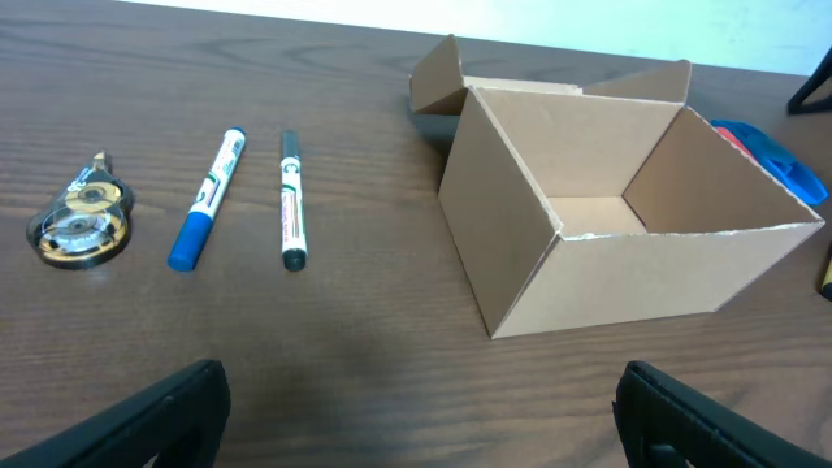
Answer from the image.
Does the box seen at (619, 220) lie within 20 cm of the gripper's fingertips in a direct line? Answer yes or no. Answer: no
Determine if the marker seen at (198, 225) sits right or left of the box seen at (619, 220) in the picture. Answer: left
